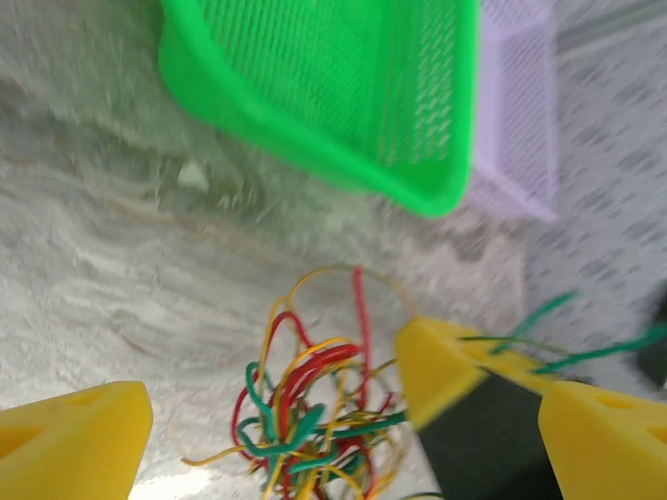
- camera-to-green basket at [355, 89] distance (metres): 0.391
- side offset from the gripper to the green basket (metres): 0.011 to the right
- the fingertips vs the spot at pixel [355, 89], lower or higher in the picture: lower
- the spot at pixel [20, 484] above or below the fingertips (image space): below
